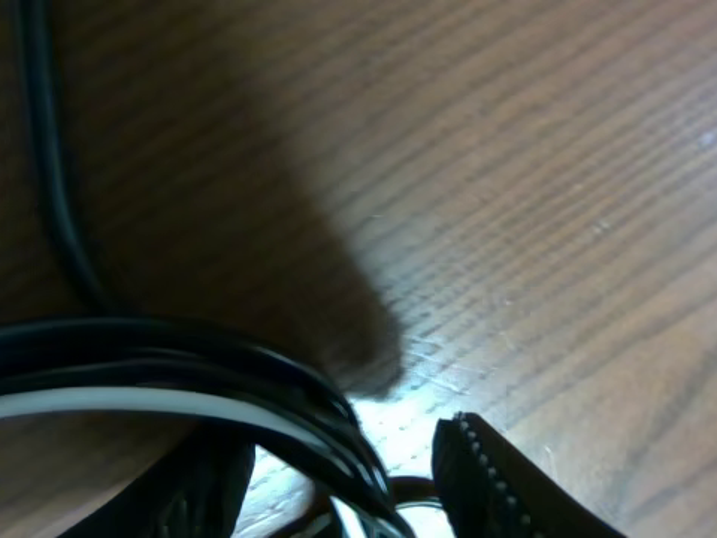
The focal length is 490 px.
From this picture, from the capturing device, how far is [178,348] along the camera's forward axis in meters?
0.082

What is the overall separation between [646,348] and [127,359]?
0.130m

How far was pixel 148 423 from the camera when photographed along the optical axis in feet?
0.293

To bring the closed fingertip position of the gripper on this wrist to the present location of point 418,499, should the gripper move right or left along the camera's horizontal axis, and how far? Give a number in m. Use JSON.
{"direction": "right", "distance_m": 0.019}

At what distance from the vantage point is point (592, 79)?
0.103m

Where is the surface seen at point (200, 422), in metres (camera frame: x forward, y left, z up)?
(0.093, 0.031, -0.030)

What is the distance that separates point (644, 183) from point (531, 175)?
33 millimetres

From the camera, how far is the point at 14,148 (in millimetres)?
70

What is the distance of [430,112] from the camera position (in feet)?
0.301

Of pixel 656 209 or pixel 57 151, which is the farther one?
pixel 656 209

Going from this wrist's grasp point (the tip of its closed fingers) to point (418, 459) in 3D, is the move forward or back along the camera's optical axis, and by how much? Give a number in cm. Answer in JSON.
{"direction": "forward", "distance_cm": 2.1}

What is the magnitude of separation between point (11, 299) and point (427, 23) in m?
0.084

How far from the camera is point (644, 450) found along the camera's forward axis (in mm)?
148

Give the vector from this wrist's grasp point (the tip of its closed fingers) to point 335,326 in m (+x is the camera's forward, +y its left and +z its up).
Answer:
(0.003, 0.001, 0.022)

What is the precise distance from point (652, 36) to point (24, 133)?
12.1cm

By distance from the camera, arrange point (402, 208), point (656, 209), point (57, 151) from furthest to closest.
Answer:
1. point (656, 209)
2. point (402, 208)
3. point (57, 151)

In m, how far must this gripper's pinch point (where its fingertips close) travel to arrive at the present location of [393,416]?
0.019

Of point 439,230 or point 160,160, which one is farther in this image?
point 439,230

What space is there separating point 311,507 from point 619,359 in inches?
3.49

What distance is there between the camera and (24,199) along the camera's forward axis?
2.83 inches

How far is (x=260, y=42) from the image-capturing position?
78mm

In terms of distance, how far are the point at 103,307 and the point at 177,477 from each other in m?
0.031

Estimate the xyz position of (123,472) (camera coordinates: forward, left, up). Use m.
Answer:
(0.091, 0.045, -0.039)

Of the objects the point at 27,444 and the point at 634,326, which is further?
the point at 634,326

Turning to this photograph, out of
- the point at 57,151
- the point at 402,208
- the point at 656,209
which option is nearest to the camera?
the point at 57,151

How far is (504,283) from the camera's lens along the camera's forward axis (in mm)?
110

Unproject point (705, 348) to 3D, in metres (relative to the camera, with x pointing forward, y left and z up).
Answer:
(0.144, -0.102, -0.023)
